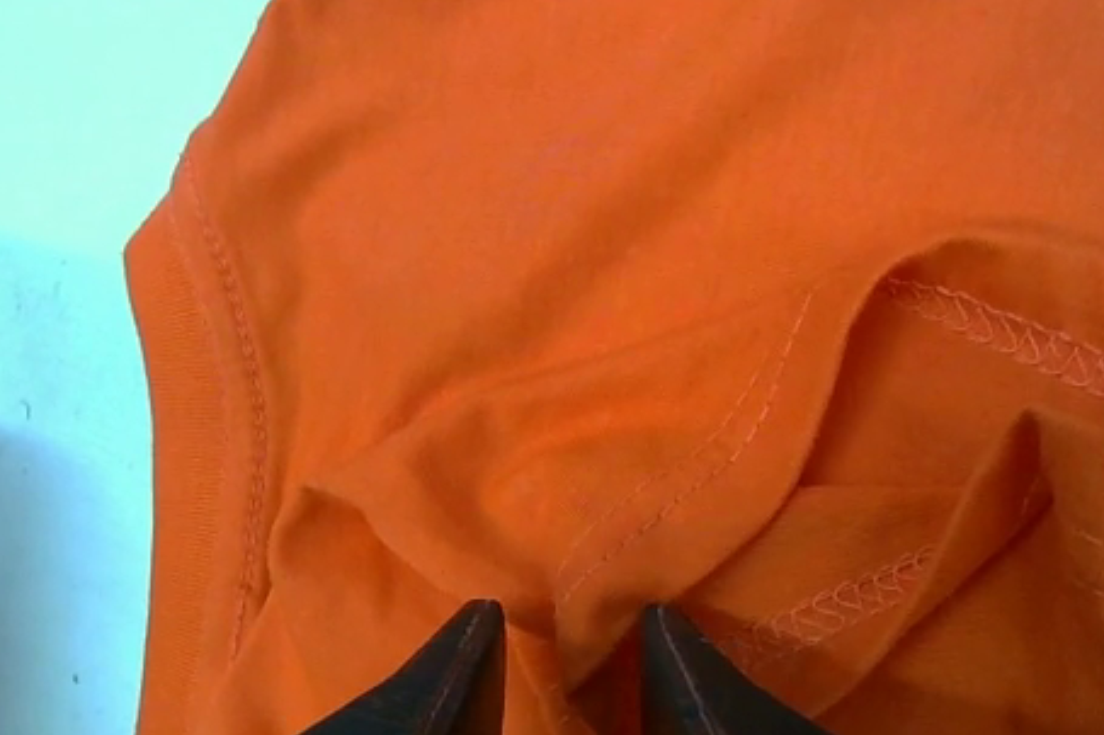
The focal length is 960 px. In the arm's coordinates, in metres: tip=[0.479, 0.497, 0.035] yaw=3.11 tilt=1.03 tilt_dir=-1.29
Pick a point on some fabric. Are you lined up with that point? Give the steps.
Fabric: pixel (845, 285)
Going straight down, the gripper lands at: (577, 607)
Error right in the image ≈ 0.043 m
Error up in the image ≈ 0.050 m
Image right, in the arm's axes = (cos(yaw), sin(yaw)) = (cos(3.11), sin(3.11)) = (-1.000, 0.032)
Image up, in the arm's axes = (-sin(yaw), cos(yaw)) = (-0.032, -1.000)
Move = error right × image right + error up × image up = 0.043 × (-1.000, 0.032) + 0.050 × (-0.032, -1.000) = (-0.045, -0.049) m
Target = tip + move = (0.479, 0.497) + (-0.045, -0.049) = (0.434, 0.448) m
Distance to move = √((-0.045)² + (-0.049)²) = 0.067 m
Lined up (within 0.02 m)? 0.067 ≥ 0.02, so no
